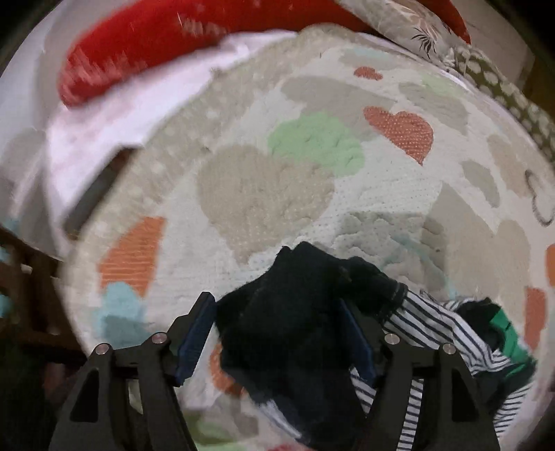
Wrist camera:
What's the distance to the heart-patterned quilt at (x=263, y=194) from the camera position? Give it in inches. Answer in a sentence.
Its depth is about 6.9 in.
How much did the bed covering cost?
Can't tell from the photo.
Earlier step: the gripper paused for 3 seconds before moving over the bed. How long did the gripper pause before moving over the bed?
3 seconds
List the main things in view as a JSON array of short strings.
["heart-patterned bed covering", "crumpled black and striped fabric", "black gripper fingers", "red fabric item"]
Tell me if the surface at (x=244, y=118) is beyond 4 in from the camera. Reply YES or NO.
YES.
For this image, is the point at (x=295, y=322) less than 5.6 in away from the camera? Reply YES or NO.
YES.
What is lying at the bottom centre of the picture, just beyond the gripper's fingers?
It is a crumpled piece of dark fabric with black and white stripes.
